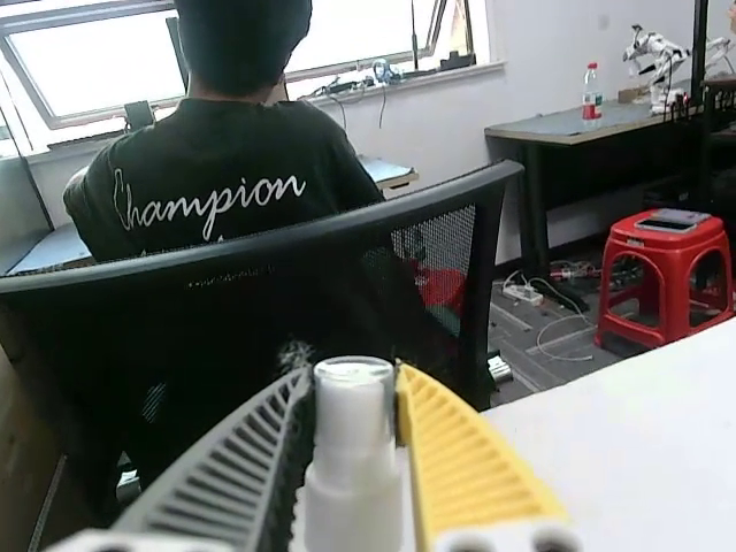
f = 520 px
- Range to the spot at (142, 47)?
- 1.69 m
- What's the depth to the spot at (520, 69)?
- 2.01 m
- Find the distance between the spot at (156, 520) and the spot at (504, 87).
- 2.16 m
- Which one is more in the foreground, the spot at (718, 342) or the spot at (504, 87)?
- the spot at (718, 342)
- How far is the spot at (35, 86) from where the picture was taken?
- 1.62 m
- How far apart, point to point, are the spot at (35, 86) and the spot at (520, 69)?
- 1.68 m
- Could you tell me how far apart the spot at (476, 452) and the spot at (142, 47) really are?
- 1.90 m
- How far from the camera would you say the spot at (476, 452) is?
- 0.10 m
